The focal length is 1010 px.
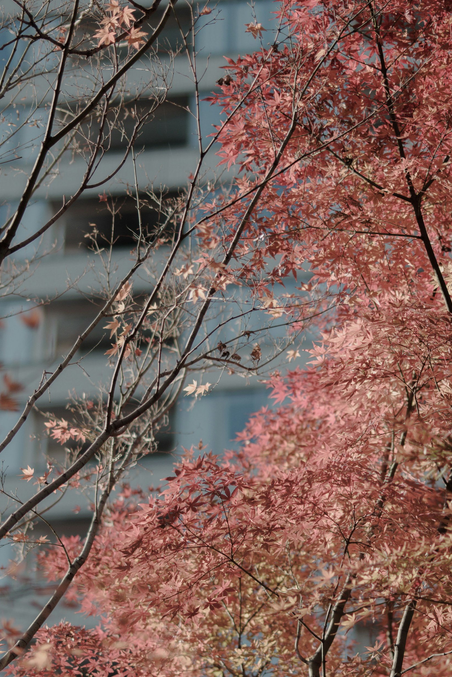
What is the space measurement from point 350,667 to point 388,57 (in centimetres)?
383

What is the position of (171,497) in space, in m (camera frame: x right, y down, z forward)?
(-0.35, 1.02, 6.44)

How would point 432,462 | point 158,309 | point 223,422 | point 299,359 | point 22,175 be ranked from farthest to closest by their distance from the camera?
point 223,422 → point 22,175 → point 299,359 → point 158,309 → point 432,462

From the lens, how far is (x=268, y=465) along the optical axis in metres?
6.70

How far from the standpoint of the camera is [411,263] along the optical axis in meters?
6.21

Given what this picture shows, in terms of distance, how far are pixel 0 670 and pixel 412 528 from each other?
226cm

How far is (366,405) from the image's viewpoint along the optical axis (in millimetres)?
5993

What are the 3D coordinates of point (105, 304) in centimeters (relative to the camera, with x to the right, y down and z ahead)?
(-64, -17, 560)

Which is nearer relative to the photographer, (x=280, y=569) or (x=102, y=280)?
(x=280, y=569)

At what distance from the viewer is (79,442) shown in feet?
44.0

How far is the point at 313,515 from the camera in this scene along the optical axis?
5733 mm

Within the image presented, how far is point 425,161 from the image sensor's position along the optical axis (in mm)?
5706

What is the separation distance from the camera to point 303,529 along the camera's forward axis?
19.0ft

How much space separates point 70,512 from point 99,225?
8.29 meters

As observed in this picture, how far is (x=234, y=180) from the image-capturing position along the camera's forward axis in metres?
7.66

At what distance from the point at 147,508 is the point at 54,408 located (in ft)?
61.5

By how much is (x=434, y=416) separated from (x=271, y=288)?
2112 mm

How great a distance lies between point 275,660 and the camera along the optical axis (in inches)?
262

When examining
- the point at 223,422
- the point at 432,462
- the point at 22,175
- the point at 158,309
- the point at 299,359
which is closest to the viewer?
the point at 432,462

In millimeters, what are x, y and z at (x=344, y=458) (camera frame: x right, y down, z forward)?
(689, 701, 5835)

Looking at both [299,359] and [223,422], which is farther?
[223,422]

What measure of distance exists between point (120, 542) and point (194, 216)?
2.24m

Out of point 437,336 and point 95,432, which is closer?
point 437,336
